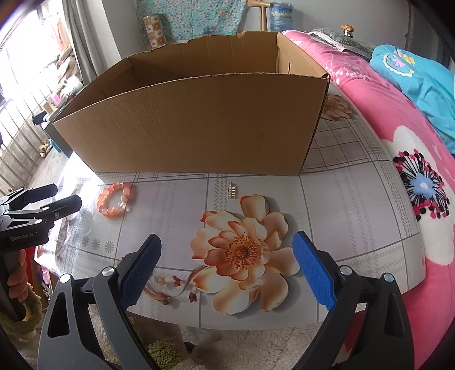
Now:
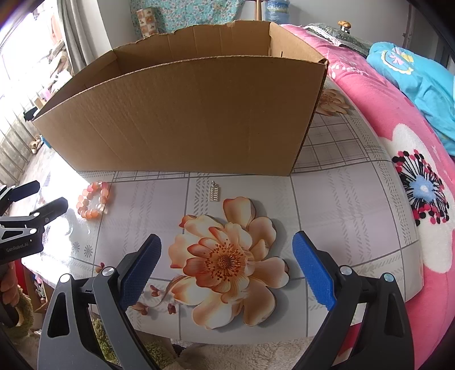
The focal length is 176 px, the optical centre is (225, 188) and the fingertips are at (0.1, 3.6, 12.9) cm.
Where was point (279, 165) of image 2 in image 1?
[289, 166]
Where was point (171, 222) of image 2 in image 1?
[193, 218]
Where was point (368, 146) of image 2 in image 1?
[370, 148]
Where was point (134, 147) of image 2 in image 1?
[159, 150]
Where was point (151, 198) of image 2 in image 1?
[173, 197]
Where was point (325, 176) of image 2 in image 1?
[331, 175]
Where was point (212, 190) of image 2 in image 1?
[230, 189]
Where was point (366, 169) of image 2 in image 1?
[368, 169]
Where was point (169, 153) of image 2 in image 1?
[192, 155]
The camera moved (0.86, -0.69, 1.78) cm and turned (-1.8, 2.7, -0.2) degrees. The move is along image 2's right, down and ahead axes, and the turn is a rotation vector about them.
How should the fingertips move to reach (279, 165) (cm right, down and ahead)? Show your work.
In image 1: (289, 166)
Lens distortion: small
Corrected for the turn = (289, 166) rotated by (1.8, -2.7, 0.2) degrees = (280, 161)
Shift in y = 161 - 165 = -4 px, too small to triangulate
Estimated depth ≈ 14.7 cm
Right of the camera ≈ 4.7 cm
Down from the camera ≈ -2.0 cm
Offset = (right, down, depth) - fingertips = (4.7, -2.0, 14.7) - (0.1, 3.6, 12.9) = (4.6, -5.6, 1.8) cm
Between the fingers? no
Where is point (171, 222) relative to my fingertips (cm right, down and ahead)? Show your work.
In image 1: (193, 218)
Lens distortion: too large to triangulate
Estimated depth ≈ 14.8 cm
Right of the camera ≈ -4.7 cm
Down from the camera ≈ 3.0 cm
Offset = (right, down, depth) - fingertips = (-4.7, 3.0, 14.8) - (0.1, 3.6, 12.9) = (-4.8, -0.6, 1.9) cm
Between the fingers? no
